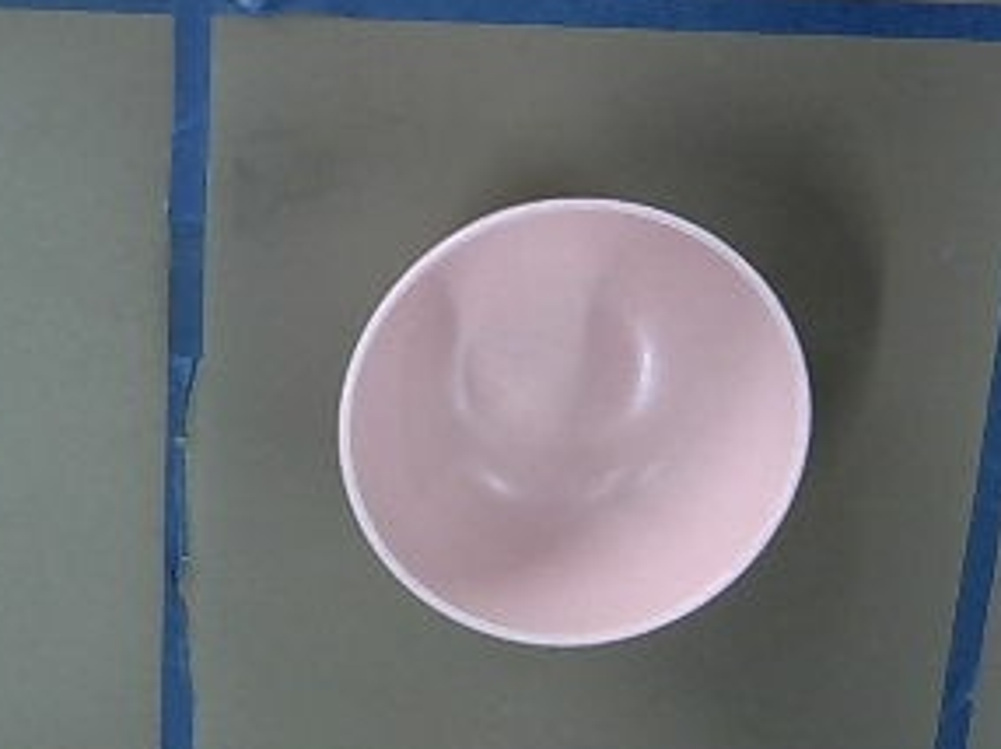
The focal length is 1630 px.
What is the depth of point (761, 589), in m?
0.484
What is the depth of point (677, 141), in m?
0.447
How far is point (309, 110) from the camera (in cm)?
44.1
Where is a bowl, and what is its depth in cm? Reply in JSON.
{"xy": [579, 383], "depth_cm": 46.1}
